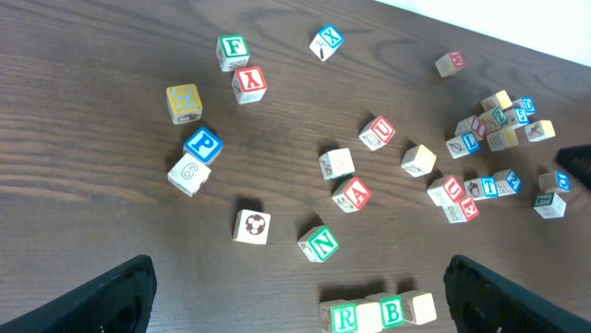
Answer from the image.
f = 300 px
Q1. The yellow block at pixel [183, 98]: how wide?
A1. 3.0 cm

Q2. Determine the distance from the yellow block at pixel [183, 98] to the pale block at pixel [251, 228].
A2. 15.1 cm

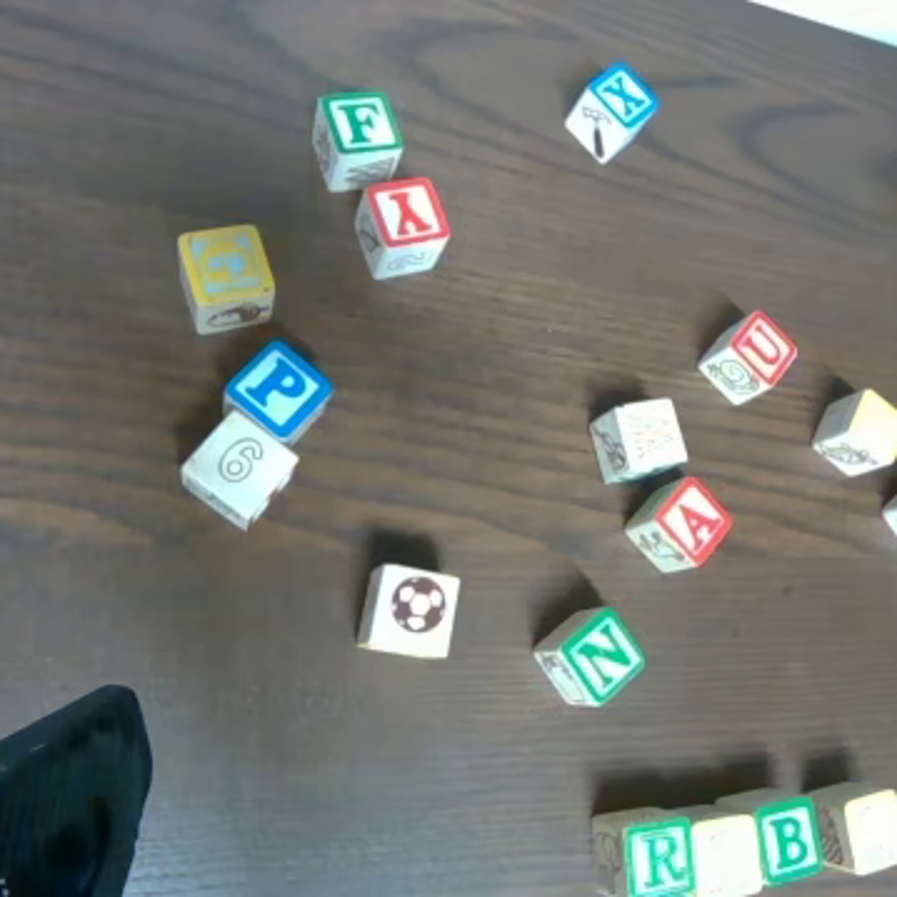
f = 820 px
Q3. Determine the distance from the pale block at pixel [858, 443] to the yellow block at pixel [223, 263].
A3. 30.6 cm

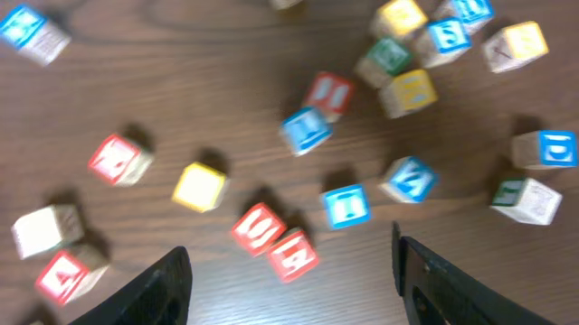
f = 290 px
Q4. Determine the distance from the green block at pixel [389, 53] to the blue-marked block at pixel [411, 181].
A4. 11.2 cm

